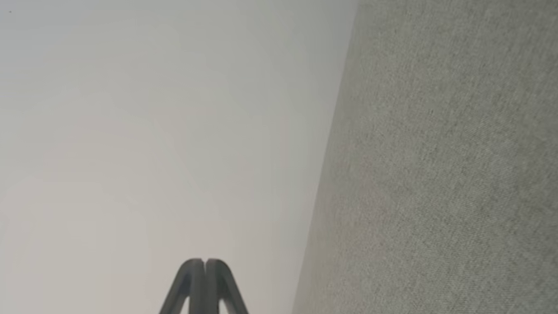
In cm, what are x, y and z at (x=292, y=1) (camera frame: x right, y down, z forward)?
(1.3, -18.7, 52.5)

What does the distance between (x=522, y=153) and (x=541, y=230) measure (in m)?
0.031

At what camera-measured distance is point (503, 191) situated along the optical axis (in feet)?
0.622

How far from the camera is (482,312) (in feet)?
0.638

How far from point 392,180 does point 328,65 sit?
1.037 ft

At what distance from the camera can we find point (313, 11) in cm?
53.6

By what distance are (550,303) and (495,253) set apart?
0.099ft

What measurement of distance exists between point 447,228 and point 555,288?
6.2 centimetres

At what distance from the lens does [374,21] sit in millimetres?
338

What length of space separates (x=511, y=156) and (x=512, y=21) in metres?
0.056

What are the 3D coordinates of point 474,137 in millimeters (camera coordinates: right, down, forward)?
(88, -8, 209)

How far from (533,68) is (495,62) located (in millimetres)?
21

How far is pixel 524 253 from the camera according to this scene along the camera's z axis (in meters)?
0.177

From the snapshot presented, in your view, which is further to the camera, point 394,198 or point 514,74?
point 394,198

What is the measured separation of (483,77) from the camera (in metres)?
0.206

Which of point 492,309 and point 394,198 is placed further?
point 394,198

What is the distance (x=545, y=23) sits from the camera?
6.91 inches

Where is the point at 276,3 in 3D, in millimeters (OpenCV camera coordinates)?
(-6, -185, 523)

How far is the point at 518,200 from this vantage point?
181 millimetres

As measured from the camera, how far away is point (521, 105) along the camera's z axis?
0.603 ft
